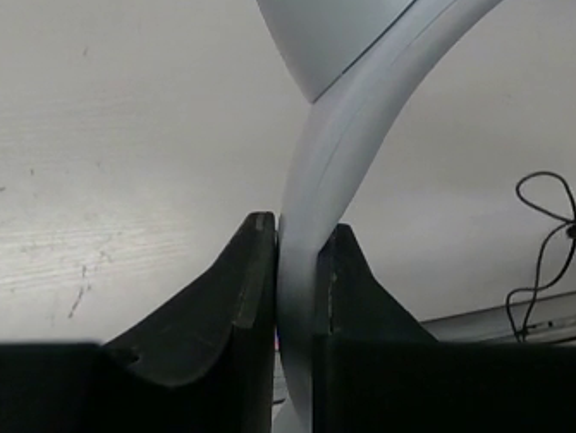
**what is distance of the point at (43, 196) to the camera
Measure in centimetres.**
55.1

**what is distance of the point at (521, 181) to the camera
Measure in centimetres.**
62.9

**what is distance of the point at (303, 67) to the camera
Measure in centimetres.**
11.9

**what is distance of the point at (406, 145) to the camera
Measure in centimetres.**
61.3

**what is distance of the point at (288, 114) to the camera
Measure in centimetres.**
59.6

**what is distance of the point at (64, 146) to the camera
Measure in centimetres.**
55.9

